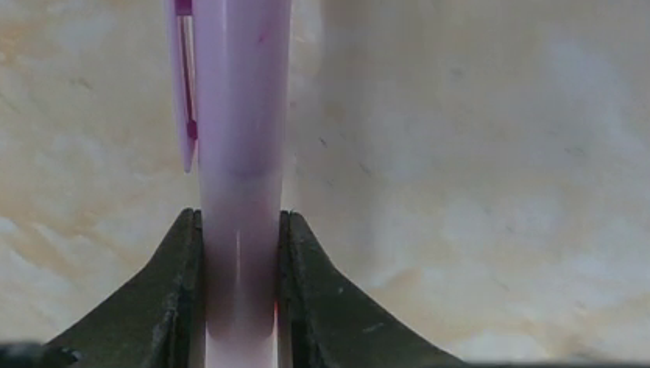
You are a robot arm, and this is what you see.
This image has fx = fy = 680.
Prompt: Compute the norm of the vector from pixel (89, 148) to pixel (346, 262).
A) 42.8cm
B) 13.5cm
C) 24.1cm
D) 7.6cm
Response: D)

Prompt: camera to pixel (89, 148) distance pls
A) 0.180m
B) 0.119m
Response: A)

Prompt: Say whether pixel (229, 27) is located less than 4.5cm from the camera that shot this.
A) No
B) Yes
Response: A)

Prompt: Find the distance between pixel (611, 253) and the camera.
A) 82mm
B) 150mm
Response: B)

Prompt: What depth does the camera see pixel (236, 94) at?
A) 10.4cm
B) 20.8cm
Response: A)

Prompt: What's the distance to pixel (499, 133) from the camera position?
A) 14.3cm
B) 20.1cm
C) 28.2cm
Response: A)

